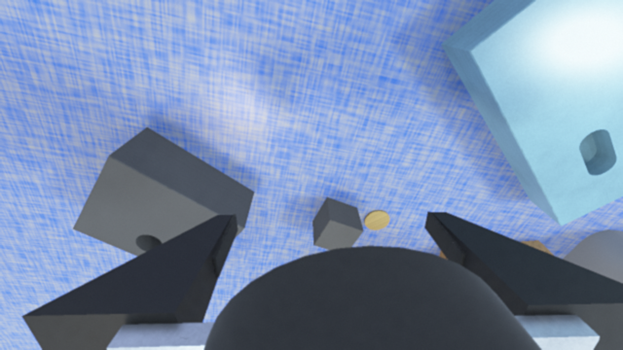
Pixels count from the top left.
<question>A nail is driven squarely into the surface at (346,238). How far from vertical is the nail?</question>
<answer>0°.</answer>
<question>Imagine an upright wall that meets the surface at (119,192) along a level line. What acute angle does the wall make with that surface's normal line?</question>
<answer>0°.</answer>
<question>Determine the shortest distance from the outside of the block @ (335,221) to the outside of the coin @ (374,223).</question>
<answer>0.4 inches.</answer>
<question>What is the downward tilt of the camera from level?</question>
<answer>58°.</answer>
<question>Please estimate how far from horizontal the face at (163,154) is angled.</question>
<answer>90°.</answer>
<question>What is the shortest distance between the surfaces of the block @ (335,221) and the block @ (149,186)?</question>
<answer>1.9 inches.</answer>
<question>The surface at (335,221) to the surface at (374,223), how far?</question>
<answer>1.8 inches.</answer>
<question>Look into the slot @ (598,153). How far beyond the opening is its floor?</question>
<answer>0.5 inches.</answer>
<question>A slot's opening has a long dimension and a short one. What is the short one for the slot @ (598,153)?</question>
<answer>0.6 inches.</answer>
